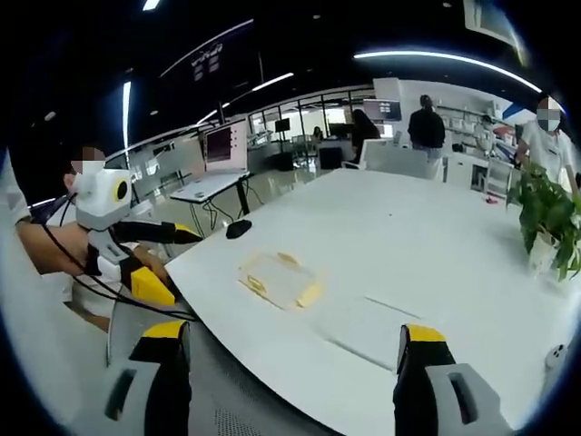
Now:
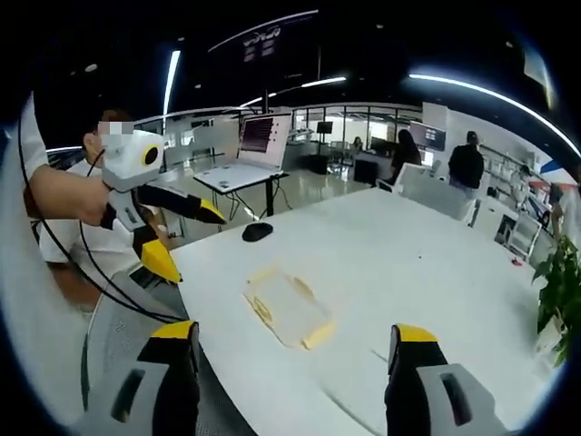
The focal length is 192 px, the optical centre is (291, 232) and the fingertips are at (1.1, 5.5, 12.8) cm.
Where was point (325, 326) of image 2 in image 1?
[313, 285]
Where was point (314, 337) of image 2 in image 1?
[306, 296]
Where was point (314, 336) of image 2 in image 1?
[306, 295]
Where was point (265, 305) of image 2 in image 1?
[258, 280]
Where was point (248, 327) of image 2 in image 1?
[247, 303]
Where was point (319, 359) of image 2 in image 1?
[314, 313]
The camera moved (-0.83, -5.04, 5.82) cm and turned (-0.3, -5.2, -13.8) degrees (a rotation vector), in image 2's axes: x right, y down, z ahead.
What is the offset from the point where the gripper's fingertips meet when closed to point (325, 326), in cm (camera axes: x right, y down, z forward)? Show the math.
In image 1: (313, 285)
Lens distortion: too large to triangulate
Estimated depth ≈ 30.9 cm
Right of the camera ≈ 6.1 cm
Down from the camera ≈ 16.7 cm
From the fingertips = (right, down, depth) − fingertips = (6.1, 16.7, 30.9) − (1.1, 5.5, 12.8) = (5.0, 11.2, 18.1) cm
Would the fingertips close on that exact spot? no
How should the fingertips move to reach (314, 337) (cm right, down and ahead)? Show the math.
In image 1: (306, 296)
Lens distortion: too large to triangulate
Estimated depth ≈ 28.9 cm
Right of the camera ≈ 3.9 cm
Down from the camera ≈ 17.8 cm
From the fingertips = (right, down, depth) − fingertips = (3.9, 17.8, 28.9) − (1.1, 5.5, 12.8) = (2.8, 12.3, 16.1) cm
Would the fingertips close on that exact spot? no
